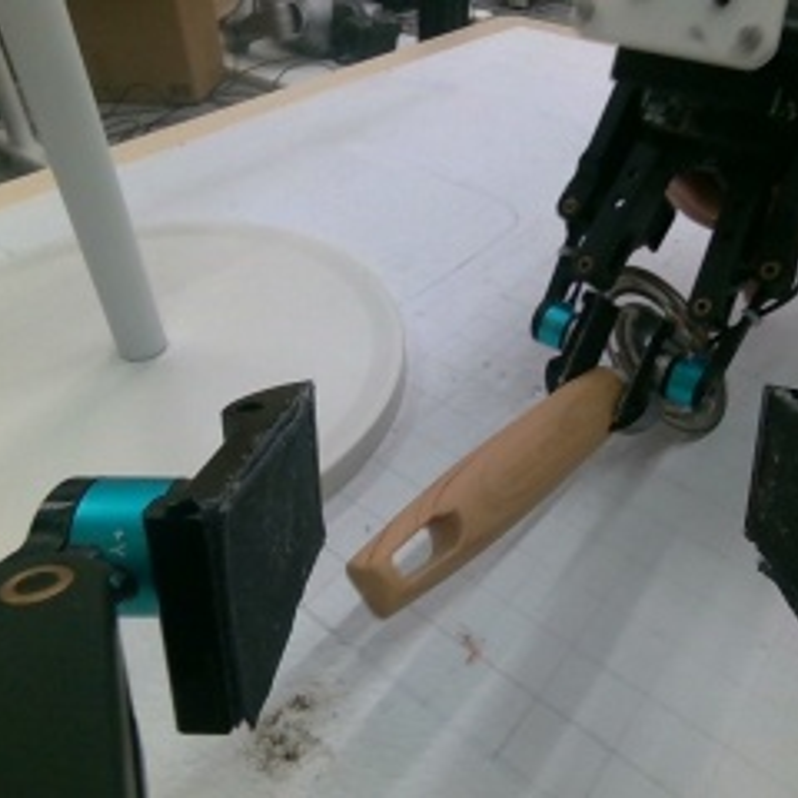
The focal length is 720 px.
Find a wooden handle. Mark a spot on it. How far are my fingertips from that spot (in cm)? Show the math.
Where the fingertips would meet: pixel (532, 438), depth ~ 11.2 cm
Wooden handle: pixel (477, 500), depth ~ 18.6 cm
Ahead = object depth - fingertip depth = 18.6 - 11.2 = 7.4 cm
Right of the fingertips ~ -0.7 cm
Down from the fingertips ~ 2.0 cm
Total distance = sqrt(ahead**2 + right**2 + down**2) = sqrt(7.4**2 + (-0.7)**2 + 2.0**2) = 7.7 cm
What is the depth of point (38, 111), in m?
0.217
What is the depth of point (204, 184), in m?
0.422
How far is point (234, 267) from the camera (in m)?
0.334
